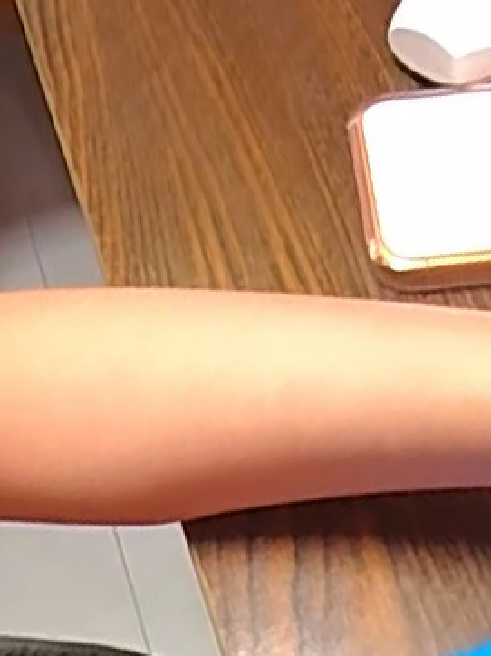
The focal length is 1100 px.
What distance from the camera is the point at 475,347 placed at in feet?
0.81

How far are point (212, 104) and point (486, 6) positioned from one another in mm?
105

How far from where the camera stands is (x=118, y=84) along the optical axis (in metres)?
0.42

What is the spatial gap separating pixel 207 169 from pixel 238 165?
11mm

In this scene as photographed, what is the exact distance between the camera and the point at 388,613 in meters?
0.28

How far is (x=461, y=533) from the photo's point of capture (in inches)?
11.54

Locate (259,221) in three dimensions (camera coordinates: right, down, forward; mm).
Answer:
(5, -35, 369)

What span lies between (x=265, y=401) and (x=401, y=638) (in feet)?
0.24

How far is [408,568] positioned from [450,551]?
0.01 metres

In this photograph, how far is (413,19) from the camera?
399 millimetres

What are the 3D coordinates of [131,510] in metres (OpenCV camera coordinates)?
(-0.029, 0.047, 0.291)

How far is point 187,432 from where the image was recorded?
0.26m

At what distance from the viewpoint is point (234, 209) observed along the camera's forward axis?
0.37 meters

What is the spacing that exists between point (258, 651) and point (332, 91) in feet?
0.70

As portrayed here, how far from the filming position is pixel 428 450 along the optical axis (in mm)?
249

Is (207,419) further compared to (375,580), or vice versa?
(375,580)

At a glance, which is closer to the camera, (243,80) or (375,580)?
(375,580)

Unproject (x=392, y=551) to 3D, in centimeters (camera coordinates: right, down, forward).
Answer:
(3.9, 6.0, 29.3)

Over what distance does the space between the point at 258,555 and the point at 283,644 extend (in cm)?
2.6

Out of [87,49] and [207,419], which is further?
[87,49]

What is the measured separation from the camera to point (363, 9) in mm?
429

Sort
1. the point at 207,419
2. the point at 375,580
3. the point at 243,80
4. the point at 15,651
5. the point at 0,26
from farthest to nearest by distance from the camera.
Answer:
the point at 0,26
the point at 15,651
the point at 243,80
the point at 375,580
the point at 207,419

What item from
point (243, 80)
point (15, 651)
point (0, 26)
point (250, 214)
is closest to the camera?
point (250, 214)
